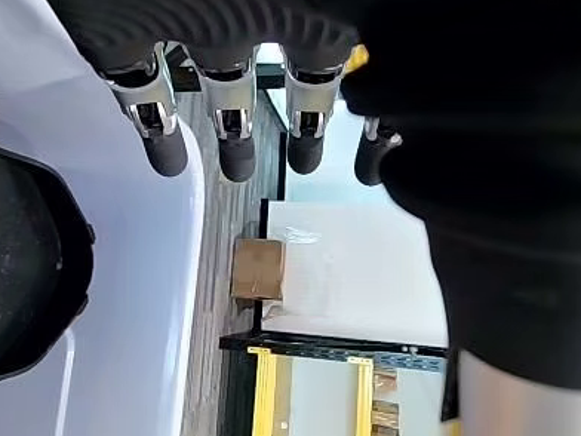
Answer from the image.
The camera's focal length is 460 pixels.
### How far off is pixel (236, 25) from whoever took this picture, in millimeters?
Estimated at 83 millimeters.

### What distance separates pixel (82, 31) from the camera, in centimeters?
Depth: 9 centimeters.

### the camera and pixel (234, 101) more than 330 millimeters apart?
No.

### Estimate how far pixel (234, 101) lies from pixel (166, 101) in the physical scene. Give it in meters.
Roughly 0.02 meters in a straight line.

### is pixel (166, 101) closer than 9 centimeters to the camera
No.

